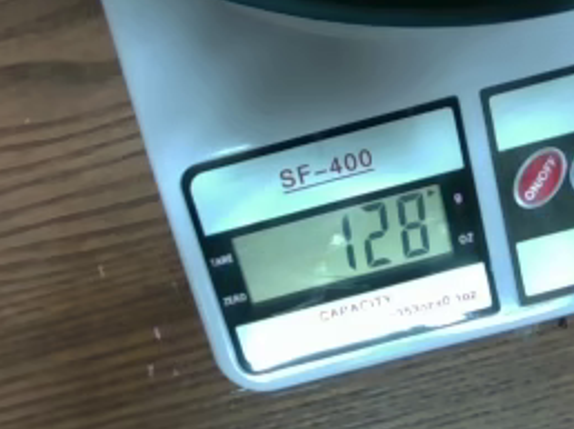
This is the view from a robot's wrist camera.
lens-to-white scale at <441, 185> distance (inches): 7
